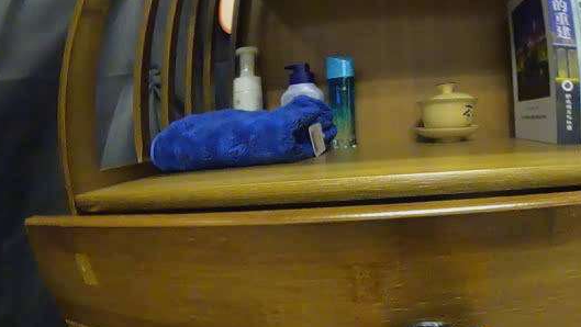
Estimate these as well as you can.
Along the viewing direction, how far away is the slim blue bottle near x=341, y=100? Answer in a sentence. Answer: Seen from the camera, the slim blue bottle near x=341, y=100 lies at a depth of 20.9 in.
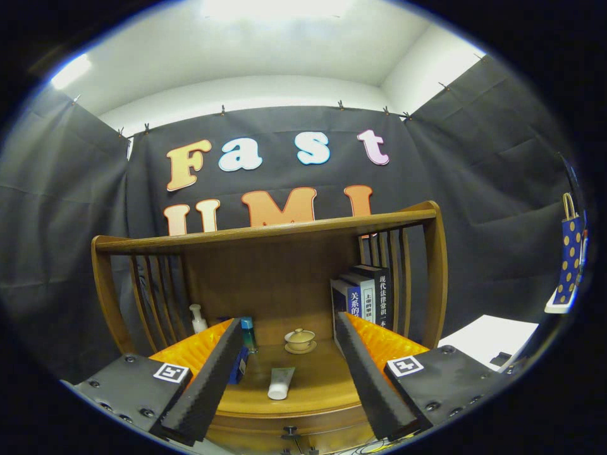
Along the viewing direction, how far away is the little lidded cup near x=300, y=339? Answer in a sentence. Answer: Seen from the camera, the little lidded cup near x=300, y=339 lies at a depth of 20.1 in.
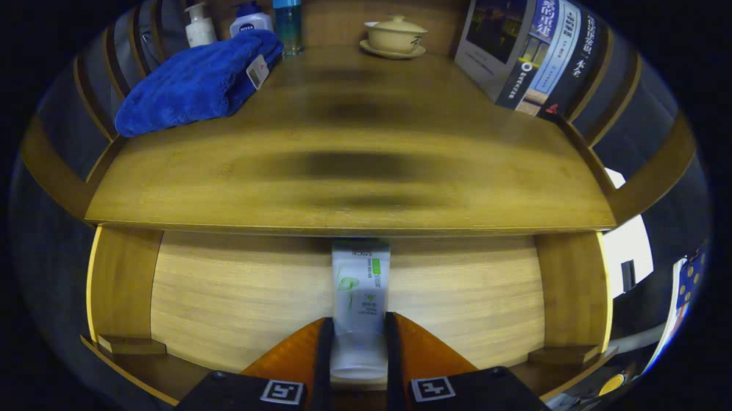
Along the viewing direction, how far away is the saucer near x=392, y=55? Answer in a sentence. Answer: Seen from the camera, the saucer near x=392, y=55 lies at a depth of 10.8 in.
